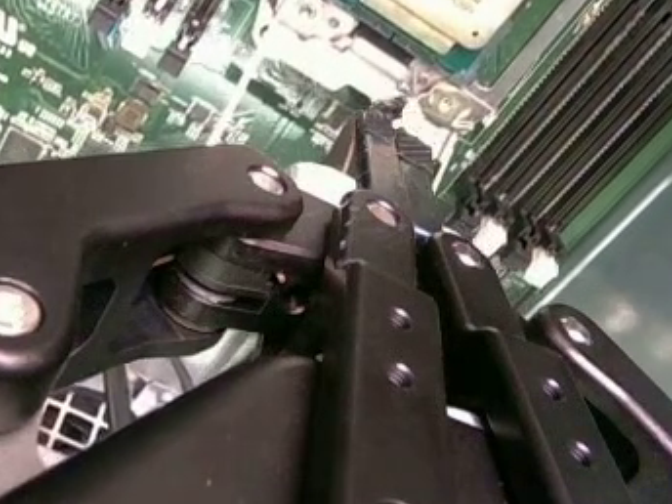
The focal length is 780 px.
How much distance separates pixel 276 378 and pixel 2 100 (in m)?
0.173

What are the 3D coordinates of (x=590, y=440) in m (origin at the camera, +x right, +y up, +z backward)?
(0.030, -0.022, -0.093)

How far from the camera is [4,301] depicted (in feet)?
0.235

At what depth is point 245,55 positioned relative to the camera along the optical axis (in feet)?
0.707

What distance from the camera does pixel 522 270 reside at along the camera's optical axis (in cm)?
25.5

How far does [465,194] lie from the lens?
0.230 m

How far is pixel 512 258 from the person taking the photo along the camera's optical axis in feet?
0.763

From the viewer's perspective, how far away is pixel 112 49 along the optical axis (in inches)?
8.46

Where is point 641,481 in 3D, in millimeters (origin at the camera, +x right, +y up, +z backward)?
(42, -32, -110)

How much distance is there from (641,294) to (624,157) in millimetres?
41

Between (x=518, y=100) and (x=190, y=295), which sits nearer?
(x=190, y=295)

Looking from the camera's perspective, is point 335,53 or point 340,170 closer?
point 340,170

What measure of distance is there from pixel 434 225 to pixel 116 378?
0.389 ft

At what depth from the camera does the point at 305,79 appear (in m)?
0.220

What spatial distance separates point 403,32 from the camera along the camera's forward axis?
20.5 centimetres

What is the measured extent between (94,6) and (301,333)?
4.69 inches

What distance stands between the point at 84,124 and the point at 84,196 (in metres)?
0.146

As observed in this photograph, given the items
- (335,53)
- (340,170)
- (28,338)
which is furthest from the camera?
(335,53)

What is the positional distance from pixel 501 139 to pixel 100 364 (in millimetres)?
155

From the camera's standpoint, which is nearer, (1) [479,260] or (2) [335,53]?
(1) [479,260]

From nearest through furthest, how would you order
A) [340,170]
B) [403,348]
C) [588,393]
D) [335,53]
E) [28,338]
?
[28,338] → [403,348] → [588,393] → [340,170] → [335,53]

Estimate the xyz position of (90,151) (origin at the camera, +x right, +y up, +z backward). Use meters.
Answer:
(-0.075, 0.031, -0.233)

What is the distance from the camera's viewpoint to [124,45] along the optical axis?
195 millimetres
